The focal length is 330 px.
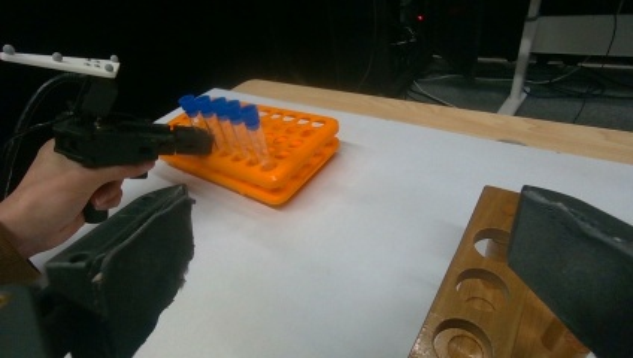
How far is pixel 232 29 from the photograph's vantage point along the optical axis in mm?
1470

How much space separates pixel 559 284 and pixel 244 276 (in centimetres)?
25.2

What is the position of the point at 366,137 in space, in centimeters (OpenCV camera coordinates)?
(6.6, -5.3, 42.6)

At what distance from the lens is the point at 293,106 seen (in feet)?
1.782

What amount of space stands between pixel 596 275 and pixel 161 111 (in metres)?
1.352

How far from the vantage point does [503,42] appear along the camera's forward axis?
1894mm

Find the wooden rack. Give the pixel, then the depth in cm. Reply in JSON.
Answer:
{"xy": [478, 297], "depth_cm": 15.8}

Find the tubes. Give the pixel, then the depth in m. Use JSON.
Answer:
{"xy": [224, 118], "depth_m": 0.317}

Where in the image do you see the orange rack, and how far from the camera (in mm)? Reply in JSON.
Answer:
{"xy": [299, 140], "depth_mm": 362}

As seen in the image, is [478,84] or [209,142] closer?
[209,142]

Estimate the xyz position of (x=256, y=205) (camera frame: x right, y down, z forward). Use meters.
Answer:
(-0.066, 0.030, 0.360)

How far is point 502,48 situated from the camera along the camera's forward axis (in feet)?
6.281

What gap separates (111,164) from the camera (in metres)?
0.297

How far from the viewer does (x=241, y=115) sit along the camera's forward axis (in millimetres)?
285

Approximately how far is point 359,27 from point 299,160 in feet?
4.422

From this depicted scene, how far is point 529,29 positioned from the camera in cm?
134.9

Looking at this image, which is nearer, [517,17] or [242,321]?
[242,321]

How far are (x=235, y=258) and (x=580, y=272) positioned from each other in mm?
277

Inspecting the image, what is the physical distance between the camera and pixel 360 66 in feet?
5.257

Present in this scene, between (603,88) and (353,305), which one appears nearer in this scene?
(353,305)
